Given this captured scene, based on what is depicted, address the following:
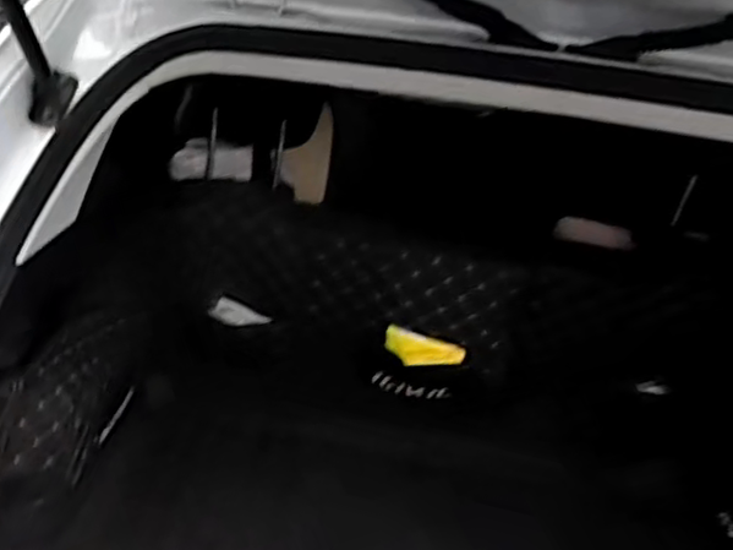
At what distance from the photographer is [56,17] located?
2.942ft

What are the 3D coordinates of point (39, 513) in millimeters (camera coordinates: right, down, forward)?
(-467, 340, 1084)

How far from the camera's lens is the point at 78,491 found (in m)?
1.151

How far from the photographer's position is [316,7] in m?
0.917

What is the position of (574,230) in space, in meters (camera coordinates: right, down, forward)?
(0.327, -0.071, 1.442)

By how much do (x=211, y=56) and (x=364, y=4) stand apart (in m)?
0.178

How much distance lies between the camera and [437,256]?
1326 millimetres

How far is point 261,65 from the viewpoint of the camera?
891 millimetres

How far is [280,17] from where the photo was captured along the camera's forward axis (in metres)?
0.924

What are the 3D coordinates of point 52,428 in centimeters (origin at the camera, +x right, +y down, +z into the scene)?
(-44.7, 21.6, 108.4)

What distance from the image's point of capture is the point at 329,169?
1.405 m

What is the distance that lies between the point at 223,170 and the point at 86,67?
0.399 metres

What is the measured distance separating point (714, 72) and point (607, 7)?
14.4cm

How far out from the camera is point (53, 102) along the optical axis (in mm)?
891

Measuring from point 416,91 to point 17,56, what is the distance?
1.494 feet

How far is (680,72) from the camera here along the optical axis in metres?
0.974
